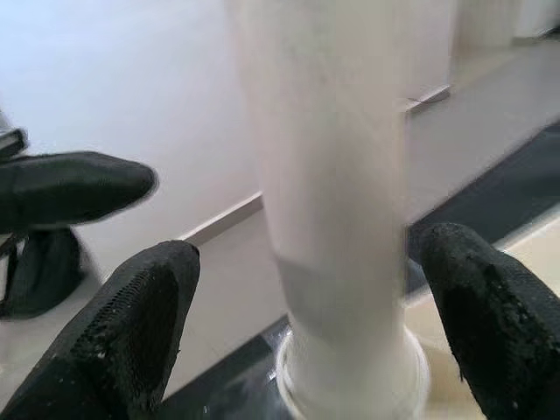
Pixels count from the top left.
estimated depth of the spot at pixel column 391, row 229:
10cm
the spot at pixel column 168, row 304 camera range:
8cm
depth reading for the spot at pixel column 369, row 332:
10cm
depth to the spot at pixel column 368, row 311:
10cm
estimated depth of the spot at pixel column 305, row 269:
10cm
